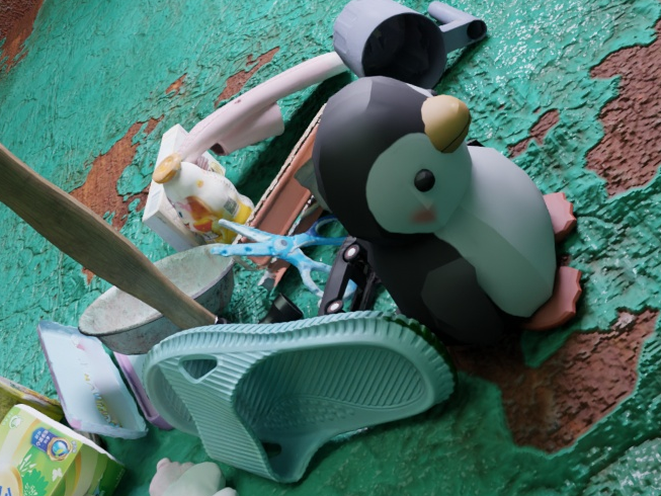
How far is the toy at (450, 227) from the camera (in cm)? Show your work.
Opposite edges: (351, 82), (523, 323)
Real size across the line of sight ≈ 19.1 cm
Size in pixels = sqrt((523 - 351)^2 + (323 - 82)^2) = 296 px
Focal length ≈ 930 px
Distance = focal length * real size / size in pixels = 930 * 19.1 / 296 = 60.0 cm
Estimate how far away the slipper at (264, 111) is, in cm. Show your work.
Opposite edges: (182, 159), (344, 64)
Real size across the line of sight ≈ 19.8 cm
Size in pixels = sqrt((344 - 182)^2 + (159 - 64)^2) = 188 px
Distance = focal length * real size / size in pixels = 930 * 19.8 / 188 = 97.9 cm
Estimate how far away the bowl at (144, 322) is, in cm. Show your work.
Opposite edges: (83, 334), (231, 257)
Real size across the line of sight ≈ 15.1 cm
Size in pixels = sqrt((231 - 83)^2 + (334 - 257)^2) = 167 px
Distance = focal length * real size / size in pixels = 930 * 15.1 / 167 = 84.1 cm
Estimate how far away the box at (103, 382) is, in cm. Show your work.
Opposite edges: (40, 321), (169, 427)
Real size across the line of sight ≈ 15.9 cm
Size in pixels = sqrt((169 - 40)^2 + (427 - 321)^2) = 167 px
Distance = focal length * real size / size in pixels = 930 * 15.9 / 167 = 88.5 cm
